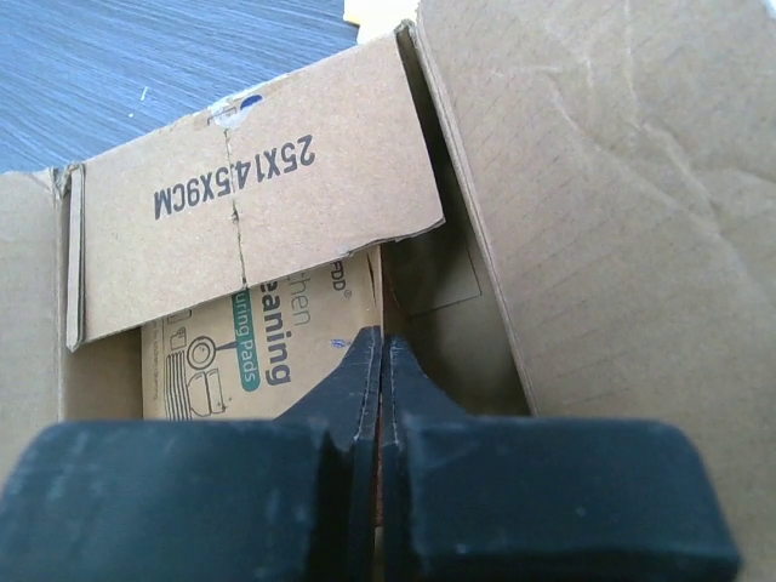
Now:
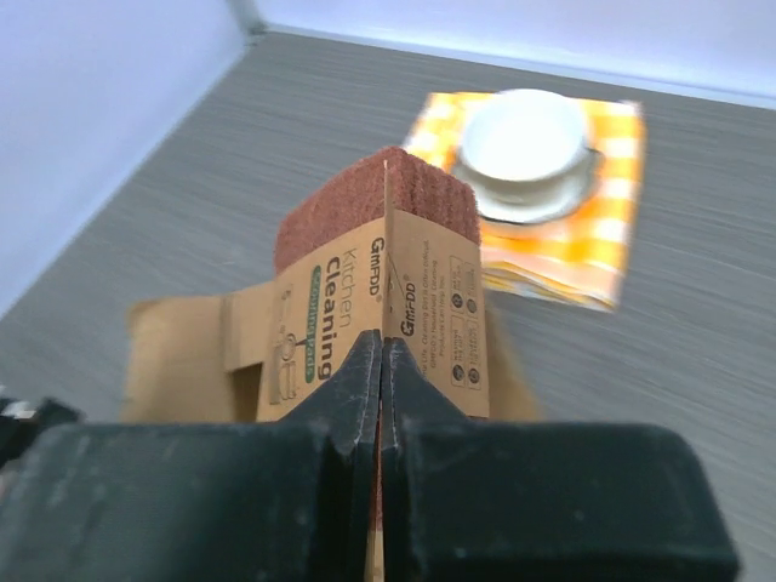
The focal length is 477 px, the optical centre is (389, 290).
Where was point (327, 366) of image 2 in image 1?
moved
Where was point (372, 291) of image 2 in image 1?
moved
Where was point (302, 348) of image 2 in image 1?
moved
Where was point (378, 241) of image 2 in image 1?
moved
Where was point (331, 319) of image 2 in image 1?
moved
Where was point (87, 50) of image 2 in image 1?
out of view
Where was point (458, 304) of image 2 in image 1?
moved
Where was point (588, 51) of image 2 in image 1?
out of view
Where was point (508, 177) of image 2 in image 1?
out of view
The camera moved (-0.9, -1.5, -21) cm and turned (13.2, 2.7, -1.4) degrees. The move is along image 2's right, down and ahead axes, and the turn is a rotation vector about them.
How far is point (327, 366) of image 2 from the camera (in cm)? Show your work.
Same point in image 1: it moved, so can't triangulate
Depth by eye ≈ 15.9 cm
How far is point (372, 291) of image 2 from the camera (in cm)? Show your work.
Same point in image 1: it moved, so can't triangulate
Depth by eye ≈ 15.2 cm
